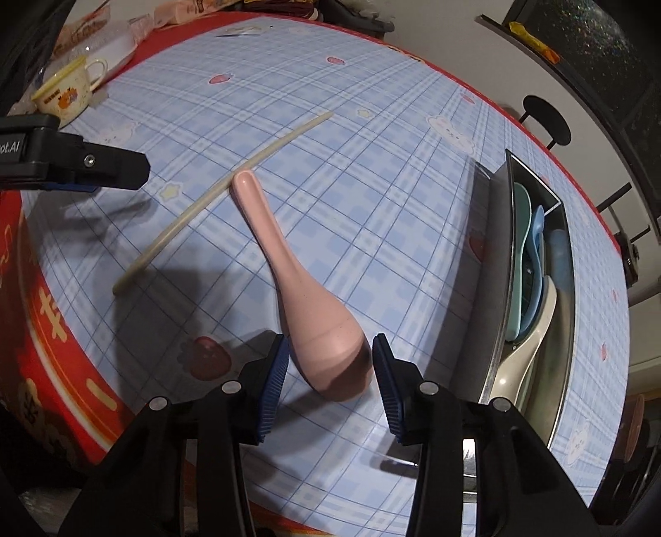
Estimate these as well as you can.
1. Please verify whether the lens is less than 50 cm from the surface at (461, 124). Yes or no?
Yes.
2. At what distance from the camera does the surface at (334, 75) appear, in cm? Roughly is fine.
24 cm, roughly.
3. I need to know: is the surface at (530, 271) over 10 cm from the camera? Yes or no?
Yes.
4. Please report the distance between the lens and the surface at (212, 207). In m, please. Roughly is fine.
0.15 m, roughly.
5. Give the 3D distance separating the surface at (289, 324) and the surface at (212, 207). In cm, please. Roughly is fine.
9 cm or so.
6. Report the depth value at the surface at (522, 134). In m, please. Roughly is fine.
Estimated at 0.31 m.
